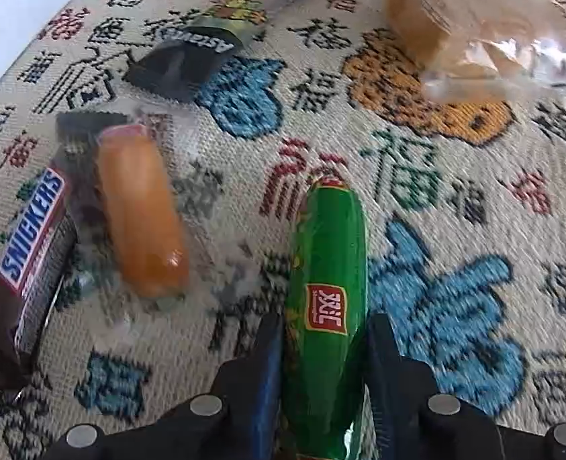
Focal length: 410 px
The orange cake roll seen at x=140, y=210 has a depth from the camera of 0.123 m.
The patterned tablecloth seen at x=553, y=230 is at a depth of 0.151 m.
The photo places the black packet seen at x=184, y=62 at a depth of 0.168 m.
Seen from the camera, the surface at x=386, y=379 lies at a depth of 0.087 m.
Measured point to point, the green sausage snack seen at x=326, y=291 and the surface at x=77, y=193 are 0.089 m apart.
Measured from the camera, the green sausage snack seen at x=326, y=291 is 0.112 m away.
